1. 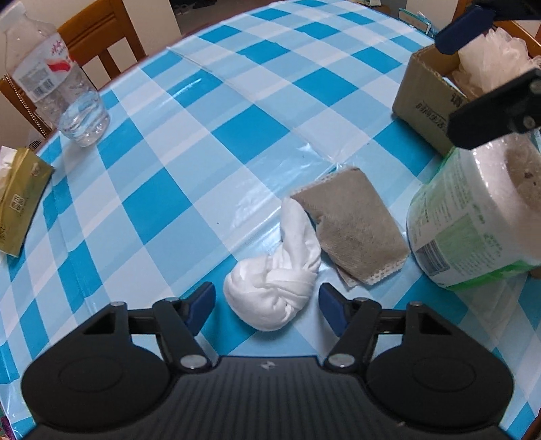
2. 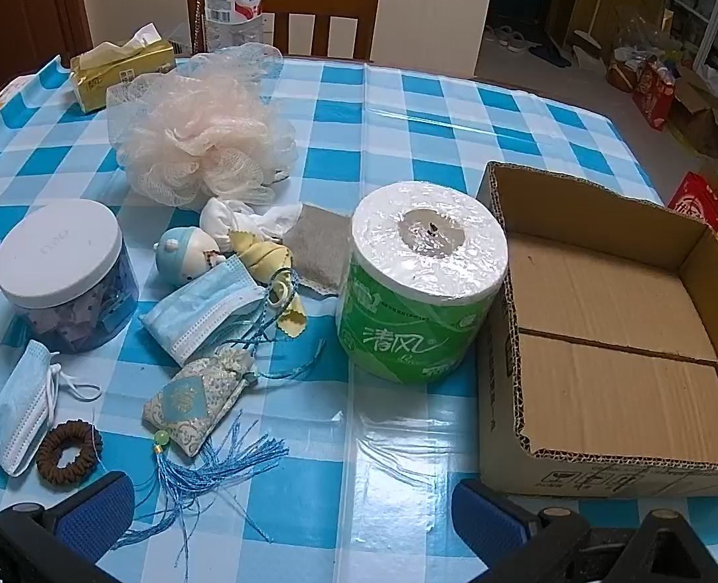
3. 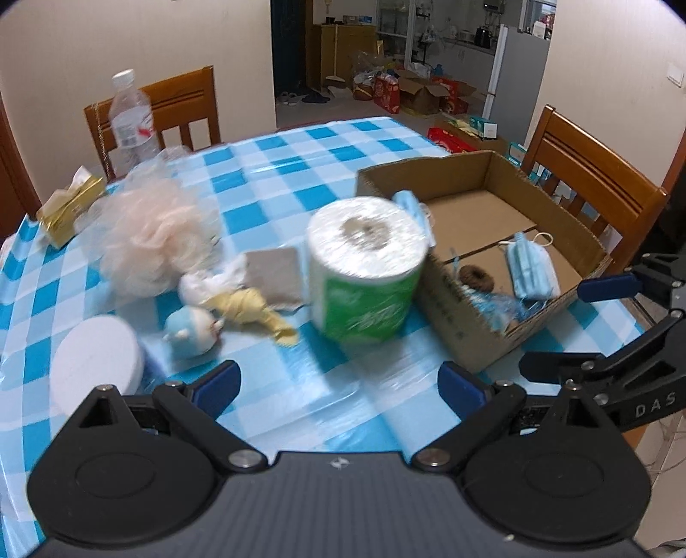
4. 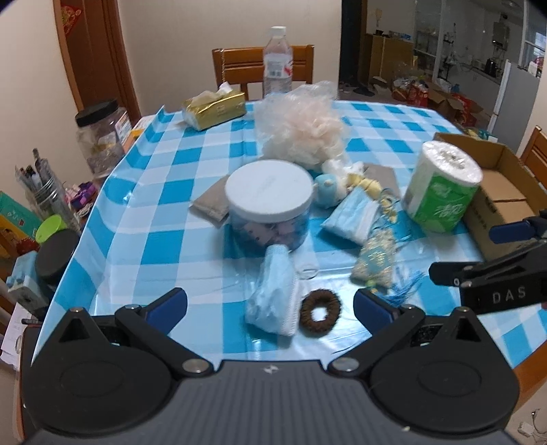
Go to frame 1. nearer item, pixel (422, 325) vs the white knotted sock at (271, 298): pixel (422, 325)
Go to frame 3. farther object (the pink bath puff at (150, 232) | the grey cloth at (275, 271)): the grey cloth
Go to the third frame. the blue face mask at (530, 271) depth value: 31.7 centimetres
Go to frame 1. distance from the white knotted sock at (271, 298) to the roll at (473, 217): 12.0 centimetres
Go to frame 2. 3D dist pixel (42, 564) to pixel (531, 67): 333.6 centimetres
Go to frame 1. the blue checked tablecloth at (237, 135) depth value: 22.8 centimetres
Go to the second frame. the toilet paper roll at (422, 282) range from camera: 26.8 centimetres
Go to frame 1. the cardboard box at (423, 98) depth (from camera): 17.3 centimetres
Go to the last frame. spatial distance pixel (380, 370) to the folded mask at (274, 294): 17.7 centimetres
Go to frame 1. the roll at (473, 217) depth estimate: 9.9 centimetres
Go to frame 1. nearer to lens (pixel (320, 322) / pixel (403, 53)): pixel (320, 322)
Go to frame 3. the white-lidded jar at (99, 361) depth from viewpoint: 19.6 centimetres
